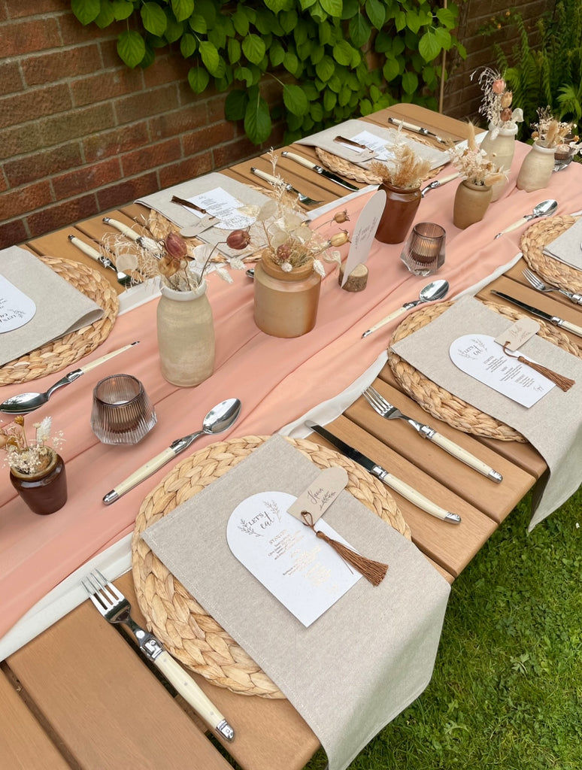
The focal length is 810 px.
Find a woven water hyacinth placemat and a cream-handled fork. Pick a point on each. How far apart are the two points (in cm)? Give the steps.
Woven water hyacinth placemat: pixel (173, 595), depth ≈ 84.3 cm
Cream-handled fork: pixel (153, 650), depth ≈ 81.0 cm
Difference in the image plane ≈ 4.8 cm
Depth difference = 84.3 - 81.0 = 3.3 cm
Distance = √(difference in the image plane² + depth difference²) = √(4.8² + 3.3²) = 5.8 cm
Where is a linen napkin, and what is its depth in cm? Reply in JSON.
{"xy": [379, 132], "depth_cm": 165.7}
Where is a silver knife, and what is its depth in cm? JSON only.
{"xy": [386, 477], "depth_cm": 96.8}
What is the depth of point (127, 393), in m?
0.995
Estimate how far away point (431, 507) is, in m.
0.939
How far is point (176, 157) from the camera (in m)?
2.074
